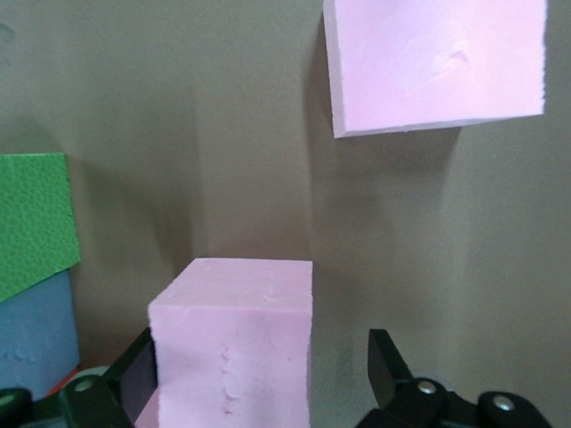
Prompt: Could you tell me how far to the left or right the green block at (38, 238) is from the fingers, in centimeters?
Response: Left by 10.8 centimeters.

Prompt: you're the gripper. is the pink block at (230, 323) less than 11 centimeters from your fingertips? Yes or no?
Response: Yes.

Prompt: How far vertically does the green block at (38, 238) sit from the gripper's forward line, in the gripper's own frame, in centimeters?
Response: Up by 5.2 centimeters.

